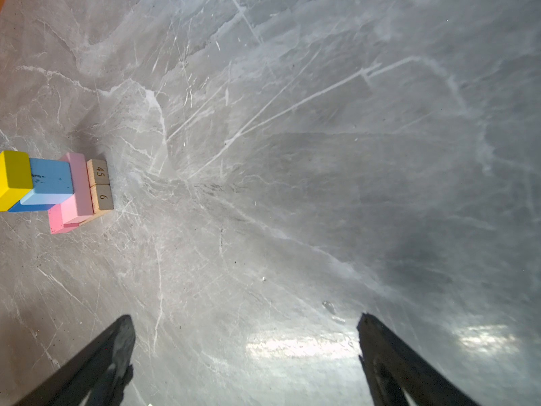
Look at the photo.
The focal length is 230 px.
[request] Estimate depth: the surface at (72,60).
[reply] 24.2 cm.
[request] Estimate depth: the surface at (267,103).
[reply] 14.6 cm.
[request] Estimate depth: the surface at (58,244).
[reply] 26.4 cm.
[request] Estimate depth: the surface at (280,285).
[reply] 14.7 cm.
[request] Estimate depth: the surface at (260,60).
[reply] 14.7 cm.
[request] Estimate depth: the surface at (277,372).
[reply] 14.9 cm.
[request] distance camera the surface at (454,90)
[reply] 11.0 cm.
